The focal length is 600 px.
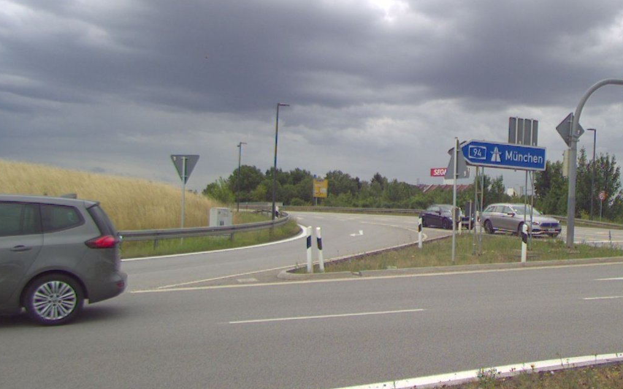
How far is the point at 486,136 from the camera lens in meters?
18.8

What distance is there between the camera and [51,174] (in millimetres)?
32033

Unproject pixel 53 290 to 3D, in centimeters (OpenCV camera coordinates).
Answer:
(-322, 118, 829)

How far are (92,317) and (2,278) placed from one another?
1.13 meters

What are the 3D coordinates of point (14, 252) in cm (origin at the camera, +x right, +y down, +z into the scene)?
(-356, 69, 806)

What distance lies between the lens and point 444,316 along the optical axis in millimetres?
7945

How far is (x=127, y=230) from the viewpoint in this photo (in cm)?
867

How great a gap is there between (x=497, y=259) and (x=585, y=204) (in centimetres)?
3941

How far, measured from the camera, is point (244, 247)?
20.4 m

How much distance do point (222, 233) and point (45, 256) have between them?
51.7 feet

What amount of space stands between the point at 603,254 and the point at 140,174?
94.7ft

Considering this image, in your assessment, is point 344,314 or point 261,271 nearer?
point 344,314

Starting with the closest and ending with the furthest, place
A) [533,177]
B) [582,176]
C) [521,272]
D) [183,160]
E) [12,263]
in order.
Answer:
[12,263] < [521,272] < [183,160] < [582,176] < [533,177]

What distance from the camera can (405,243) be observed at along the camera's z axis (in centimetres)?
2022

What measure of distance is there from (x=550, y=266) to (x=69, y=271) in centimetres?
1053

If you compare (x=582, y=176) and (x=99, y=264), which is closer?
(x=99, y=264)

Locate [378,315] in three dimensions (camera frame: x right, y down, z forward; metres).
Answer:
(0.93, 1.59, 8.22)

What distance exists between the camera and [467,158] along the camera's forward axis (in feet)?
60.8

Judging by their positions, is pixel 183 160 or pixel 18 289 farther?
pixel 183 160

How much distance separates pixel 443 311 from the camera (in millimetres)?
8316

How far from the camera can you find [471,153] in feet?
60.7

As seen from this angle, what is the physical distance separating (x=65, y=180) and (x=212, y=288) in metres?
23.4

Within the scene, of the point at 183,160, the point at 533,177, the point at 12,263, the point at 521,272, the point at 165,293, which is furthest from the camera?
the point at 533,177
